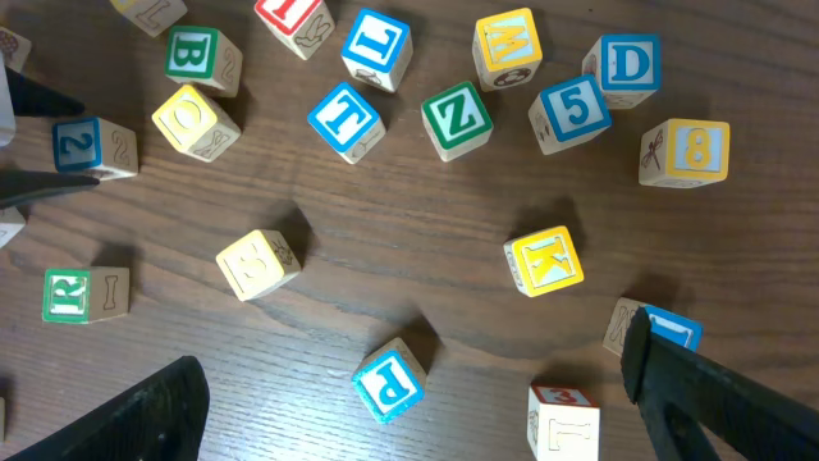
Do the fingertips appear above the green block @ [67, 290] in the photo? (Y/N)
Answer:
N
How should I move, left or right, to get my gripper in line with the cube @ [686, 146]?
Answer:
right
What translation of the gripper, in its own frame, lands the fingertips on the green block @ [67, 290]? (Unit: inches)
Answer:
7.6 inches left, 2.3 inches down, 4.9 inches forward
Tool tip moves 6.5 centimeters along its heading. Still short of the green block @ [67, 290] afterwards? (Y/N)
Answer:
Y
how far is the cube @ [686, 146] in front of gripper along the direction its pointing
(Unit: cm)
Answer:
13.8 centimeters
